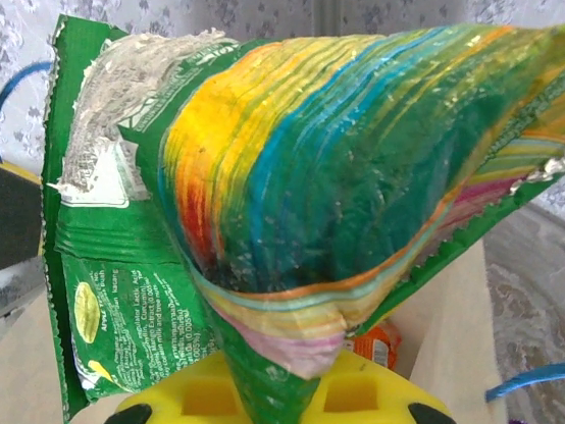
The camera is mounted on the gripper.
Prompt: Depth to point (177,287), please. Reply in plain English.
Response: Roughly 0.096 metres from the viewpoint.

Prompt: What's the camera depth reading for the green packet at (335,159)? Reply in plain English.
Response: Roughly 0.057 metres.

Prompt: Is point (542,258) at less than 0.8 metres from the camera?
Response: yes

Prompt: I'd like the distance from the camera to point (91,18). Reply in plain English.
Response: Depth: 0.447 metres.

